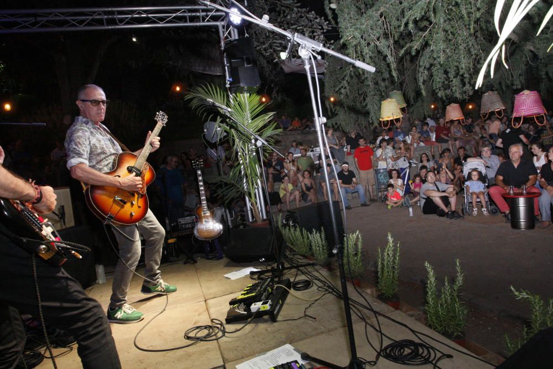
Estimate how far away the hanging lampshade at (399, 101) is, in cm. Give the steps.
Edges: (389, 92), (406, 112)
Real size across the line of sight ≈ 39.0 cm
Size in the image = √((406 − 389)² + (112 − 92)²) = 26 px
Focal length ≈ 340 px
Depth = focal length × real size ÷ size in the image = 340 × 39.0 ÷ 26 = 510.0 cm
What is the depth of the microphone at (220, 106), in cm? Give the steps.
Edges: (206, 100), (231, 111)
Real size across the line of sight ≈ 32.4 cm
Size in the image = √((231 − 206)² + (111 − 100)²) = 27 px
Depth = focal length × real size ÷ size in the image = 340 × 32.4 ÷ 27 = 408.0 cm
